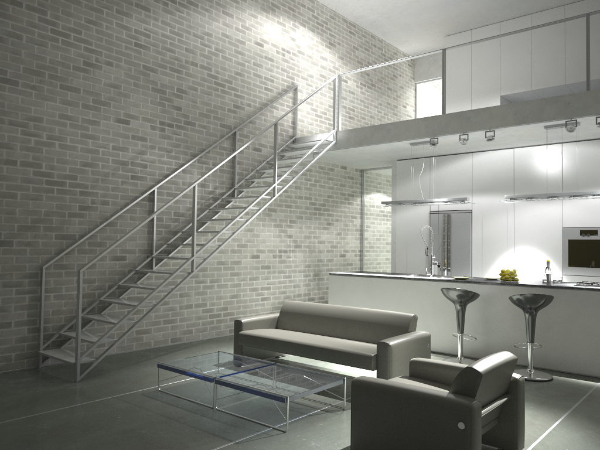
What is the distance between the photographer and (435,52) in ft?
24.8

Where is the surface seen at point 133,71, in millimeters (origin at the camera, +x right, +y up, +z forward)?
(-2174, 1998, 6776)

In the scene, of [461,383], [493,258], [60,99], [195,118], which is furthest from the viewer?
[493,258]

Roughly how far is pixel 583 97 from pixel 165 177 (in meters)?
5.40

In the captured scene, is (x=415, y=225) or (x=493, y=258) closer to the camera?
(x=493, y=258)

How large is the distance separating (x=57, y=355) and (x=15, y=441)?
1.97m

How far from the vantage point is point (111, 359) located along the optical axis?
20.5 ft

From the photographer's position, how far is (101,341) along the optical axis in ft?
17.7

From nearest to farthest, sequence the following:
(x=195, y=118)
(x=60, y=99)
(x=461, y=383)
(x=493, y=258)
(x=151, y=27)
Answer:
(x=461, y=383) < (x=60, y=99) < (x=151, y=27) < (x=195, y=118) < (x=493, y=258)

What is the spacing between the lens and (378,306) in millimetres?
7512

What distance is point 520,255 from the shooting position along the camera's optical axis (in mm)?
8085

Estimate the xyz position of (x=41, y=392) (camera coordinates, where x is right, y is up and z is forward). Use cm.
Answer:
(-241, -156, 484)

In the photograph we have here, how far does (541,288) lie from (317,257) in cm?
438

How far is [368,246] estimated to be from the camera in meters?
10.7

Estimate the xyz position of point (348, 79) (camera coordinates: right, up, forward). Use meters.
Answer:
(0.98, 2.94, 10.52)

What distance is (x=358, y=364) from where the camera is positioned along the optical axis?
15.9 feet

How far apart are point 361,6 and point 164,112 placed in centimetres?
493

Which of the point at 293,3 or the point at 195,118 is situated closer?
the point at 195,118

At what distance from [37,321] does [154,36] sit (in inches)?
156

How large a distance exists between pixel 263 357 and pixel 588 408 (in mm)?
3410

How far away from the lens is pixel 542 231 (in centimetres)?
789

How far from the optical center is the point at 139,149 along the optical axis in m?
6.83

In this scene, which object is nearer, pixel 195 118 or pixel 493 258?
pixel 195 118
